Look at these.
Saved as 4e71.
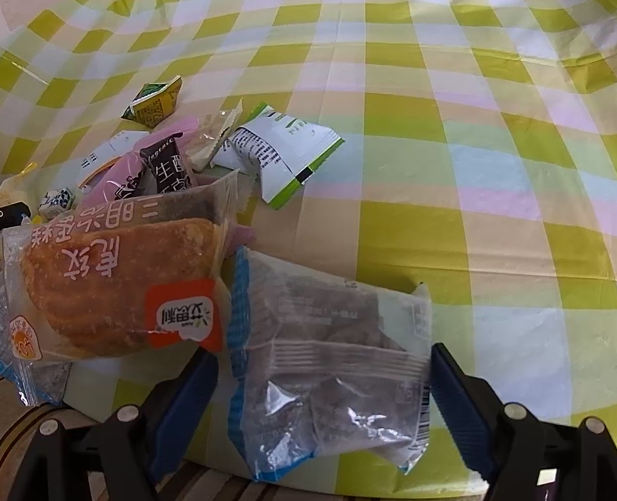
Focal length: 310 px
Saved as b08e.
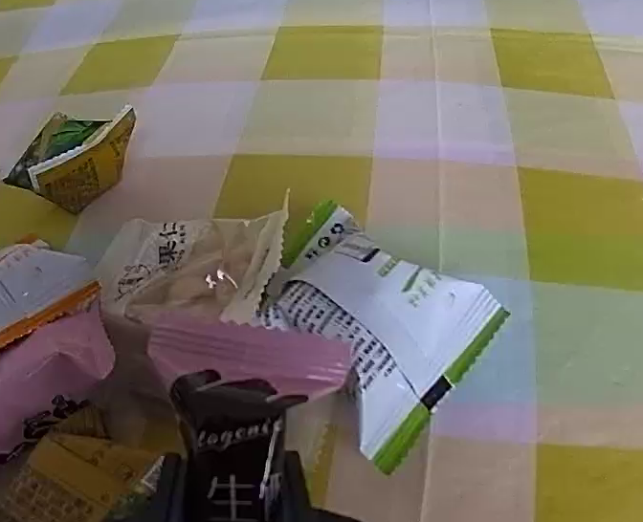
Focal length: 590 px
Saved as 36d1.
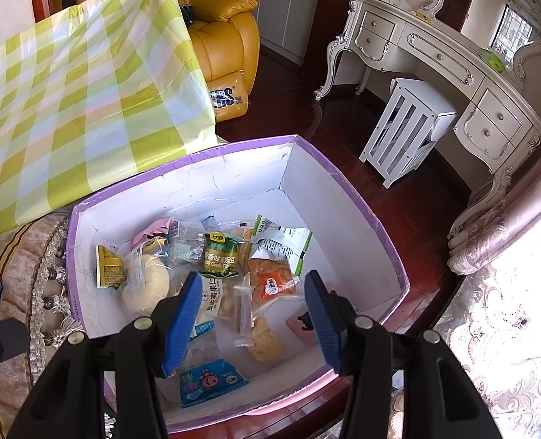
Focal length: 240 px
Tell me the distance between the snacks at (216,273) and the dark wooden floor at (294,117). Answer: 1212 millimetres
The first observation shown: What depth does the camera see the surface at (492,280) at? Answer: 132 millimetres
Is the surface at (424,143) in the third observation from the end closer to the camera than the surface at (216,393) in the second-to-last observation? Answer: No
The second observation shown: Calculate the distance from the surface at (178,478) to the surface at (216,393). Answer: 19 millimetres
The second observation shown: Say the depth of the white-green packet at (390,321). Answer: 149 millimetres
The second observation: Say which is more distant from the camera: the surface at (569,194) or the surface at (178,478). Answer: The surface at (569,194)
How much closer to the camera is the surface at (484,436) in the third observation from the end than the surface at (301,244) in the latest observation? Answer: 211 millimetres
